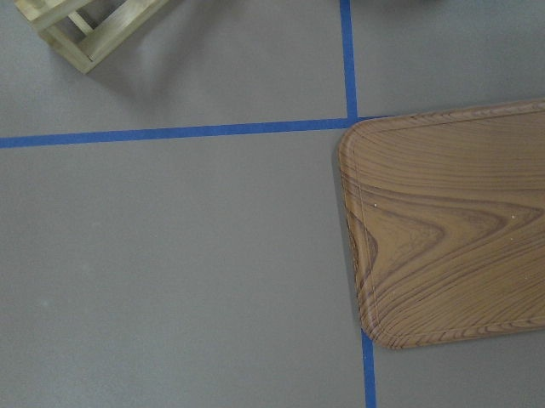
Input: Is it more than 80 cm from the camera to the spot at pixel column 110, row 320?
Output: No.
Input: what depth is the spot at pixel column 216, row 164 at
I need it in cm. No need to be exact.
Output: Roughly 38 cm.
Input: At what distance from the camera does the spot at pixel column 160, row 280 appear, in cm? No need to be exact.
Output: Roughly 38 cm.
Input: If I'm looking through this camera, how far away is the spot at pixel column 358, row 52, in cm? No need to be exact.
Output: Roughly 39 cm.
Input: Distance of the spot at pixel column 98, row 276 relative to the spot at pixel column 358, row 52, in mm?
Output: Roughly 332 mm.
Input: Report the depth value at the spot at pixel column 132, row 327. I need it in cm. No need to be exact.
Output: Roughly 38 cm.
